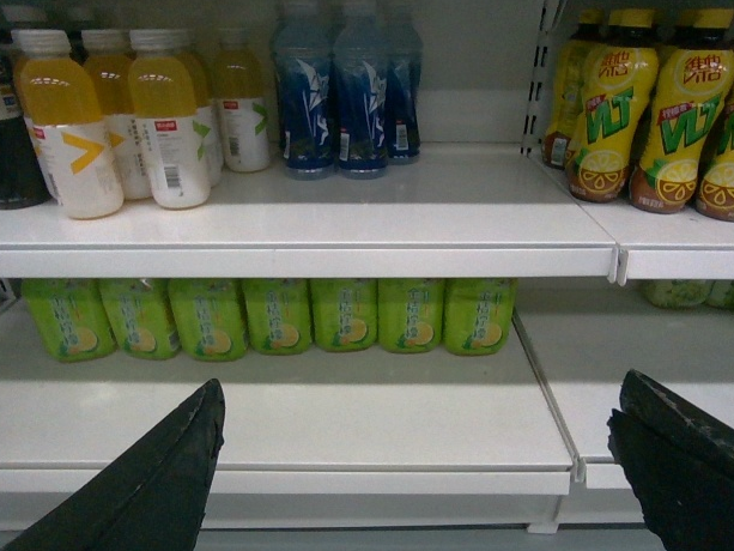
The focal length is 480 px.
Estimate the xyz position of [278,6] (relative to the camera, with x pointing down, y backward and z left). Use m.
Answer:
(-0.334, -0.600, 0.110)

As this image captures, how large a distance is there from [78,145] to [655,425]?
1.827 feet

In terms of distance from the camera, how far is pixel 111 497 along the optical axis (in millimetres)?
68

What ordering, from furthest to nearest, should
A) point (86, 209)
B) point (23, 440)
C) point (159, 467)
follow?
1. point (23, 440)
2. point (86, 209)
3. point (159, 467)

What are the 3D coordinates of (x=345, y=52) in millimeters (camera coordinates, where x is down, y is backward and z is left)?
(-275, -592, 26)

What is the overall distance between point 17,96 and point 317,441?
1.716 feet

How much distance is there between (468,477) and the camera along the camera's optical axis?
0.57 metres

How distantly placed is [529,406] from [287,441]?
0.33 metres

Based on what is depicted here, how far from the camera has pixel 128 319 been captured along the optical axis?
26.97 inches

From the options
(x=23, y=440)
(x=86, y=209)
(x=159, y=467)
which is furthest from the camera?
(x=23, y=440)

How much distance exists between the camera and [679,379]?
0.68 meters

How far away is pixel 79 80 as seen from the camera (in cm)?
48.1

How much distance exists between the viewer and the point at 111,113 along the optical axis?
530 mm

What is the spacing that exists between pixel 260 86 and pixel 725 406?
0.76 m

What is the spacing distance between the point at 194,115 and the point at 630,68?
1.529 ft

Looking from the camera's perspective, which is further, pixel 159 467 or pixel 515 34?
pixel 515 34

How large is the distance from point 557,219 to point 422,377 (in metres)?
0.30

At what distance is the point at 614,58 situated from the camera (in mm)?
502

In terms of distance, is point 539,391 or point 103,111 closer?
point 103,111

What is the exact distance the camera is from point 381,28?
608mm

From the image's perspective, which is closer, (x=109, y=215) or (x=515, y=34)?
(x=109, y=215)

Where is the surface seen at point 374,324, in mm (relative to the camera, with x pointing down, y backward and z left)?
(73, -717, -11)

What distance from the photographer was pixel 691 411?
8.2 cm
